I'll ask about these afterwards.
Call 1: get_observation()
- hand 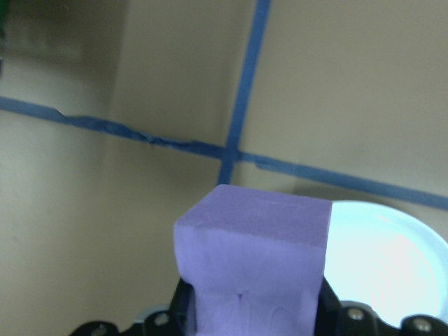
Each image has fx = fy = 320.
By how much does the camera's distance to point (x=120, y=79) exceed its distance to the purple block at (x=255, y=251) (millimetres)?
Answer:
roughly 124 millimetres
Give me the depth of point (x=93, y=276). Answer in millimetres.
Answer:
roughly 271 millimetres
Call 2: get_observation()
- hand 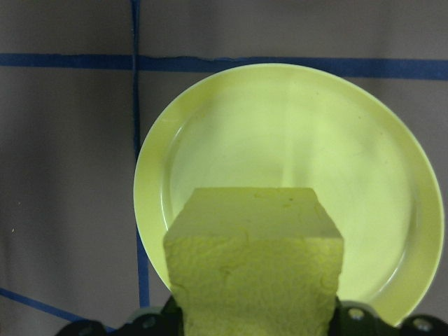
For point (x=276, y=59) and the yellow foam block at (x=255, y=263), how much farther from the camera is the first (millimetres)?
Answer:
roughly 81 millimetres
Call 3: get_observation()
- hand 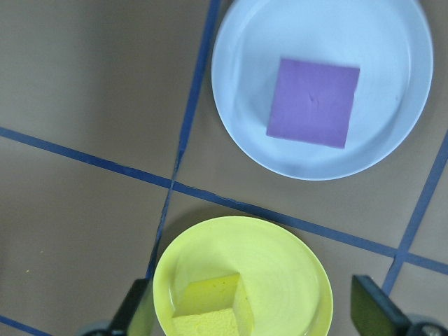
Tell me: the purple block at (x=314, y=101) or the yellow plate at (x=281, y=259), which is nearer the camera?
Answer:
the purple block
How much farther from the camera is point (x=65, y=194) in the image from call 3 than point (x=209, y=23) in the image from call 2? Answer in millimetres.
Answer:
166 millimetres
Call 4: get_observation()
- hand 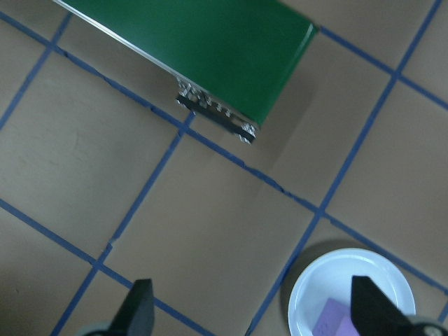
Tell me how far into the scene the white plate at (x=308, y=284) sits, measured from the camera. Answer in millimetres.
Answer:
roughly 479 millimetres
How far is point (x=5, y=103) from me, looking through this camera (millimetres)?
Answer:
roughly 501 millimetres
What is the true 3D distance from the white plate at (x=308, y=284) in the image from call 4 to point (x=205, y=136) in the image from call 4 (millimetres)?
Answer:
roughly 269 millimetres
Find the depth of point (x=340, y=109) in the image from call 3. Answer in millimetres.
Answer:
roughly 283 millimetres
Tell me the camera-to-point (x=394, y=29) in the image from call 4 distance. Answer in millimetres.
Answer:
roughly 507 millimetres
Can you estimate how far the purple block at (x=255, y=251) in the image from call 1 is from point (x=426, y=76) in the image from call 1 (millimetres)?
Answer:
roughly 193 millimetres
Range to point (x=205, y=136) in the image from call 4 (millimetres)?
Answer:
roughly 494 millimetres
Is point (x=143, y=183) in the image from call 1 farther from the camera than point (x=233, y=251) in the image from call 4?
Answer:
no
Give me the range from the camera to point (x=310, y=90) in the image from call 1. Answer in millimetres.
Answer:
roughly 232 millimetres
